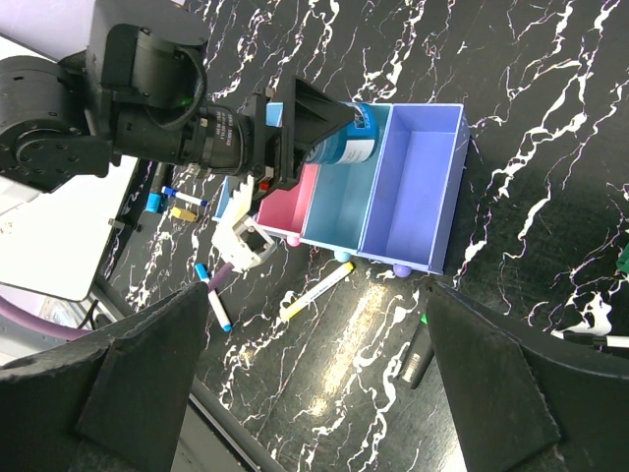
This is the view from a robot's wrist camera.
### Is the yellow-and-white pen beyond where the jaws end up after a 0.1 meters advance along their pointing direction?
yes

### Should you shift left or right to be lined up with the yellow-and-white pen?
right

